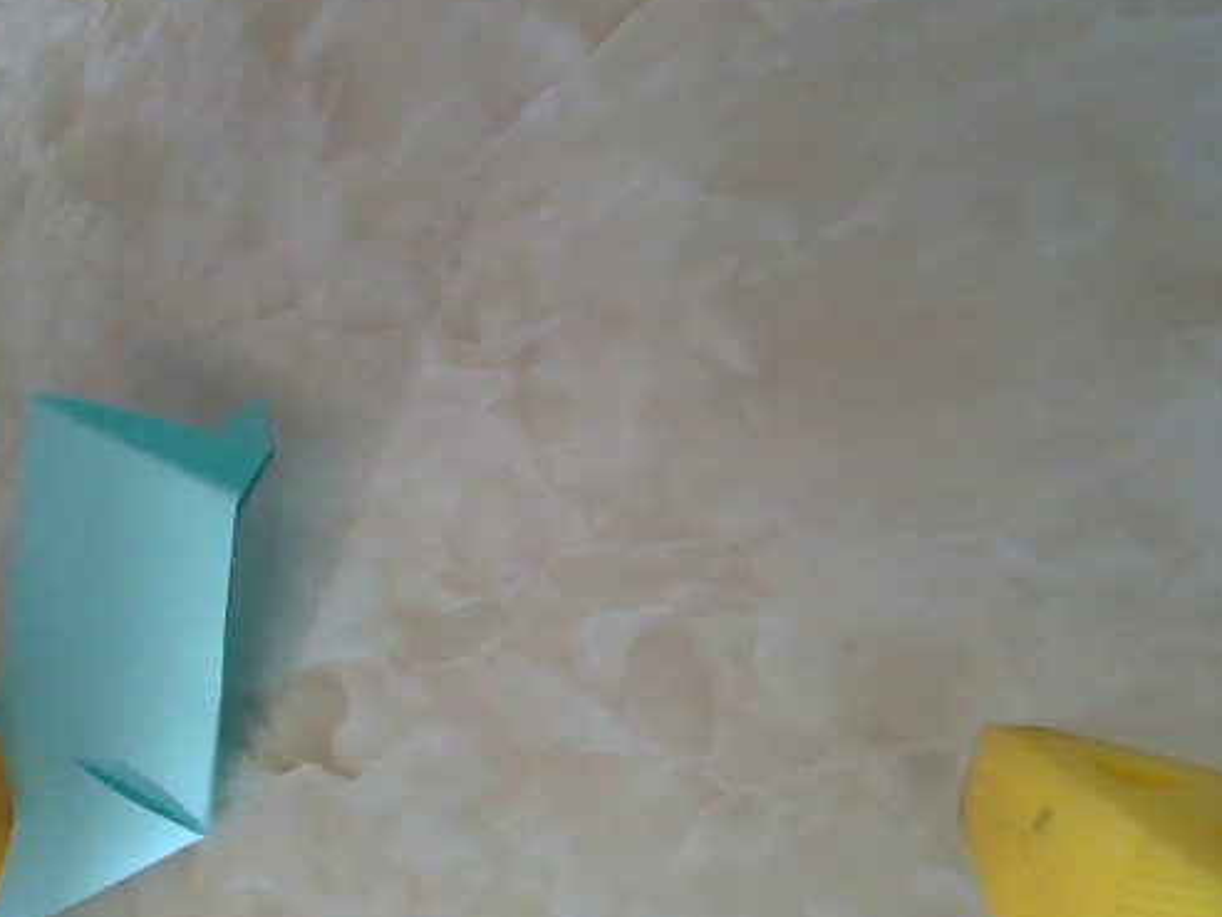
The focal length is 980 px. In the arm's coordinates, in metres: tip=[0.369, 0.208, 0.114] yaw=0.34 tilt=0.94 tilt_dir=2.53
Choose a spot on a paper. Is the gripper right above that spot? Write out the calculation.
Paper: at (110, 695)
Going straight down, the gripper lands at: (846, 728)
Gap right in the picture ≈ -0.193 m
Gap up in the picture ≈ 0.005 m
Picture right, in the arm's axes = (cos(yaw), sin(yaw)) = (cos(0.34), sin(0.34)) = (0.943, 0.333)
Picture up, in the arm's axes = (-sin(yaw), cos(yaw)) = (-0.333, 0.943)
Move = gap right × picture right + gap up × picture up = -0.193 × (0.943, 0.333) + 0.005 × (-0.333, 0.943) = (-0.184, -0.060) m
New position = tip + move = (0.369, 0.208) + (-0.184, -0.060) = (0.185, 0.148) m
Length of the move = √((-0.184)² + (-0.060)²) = 0.194 m
Lined up (within 0.02 m)? 0.194 ≥ 0.02, so no
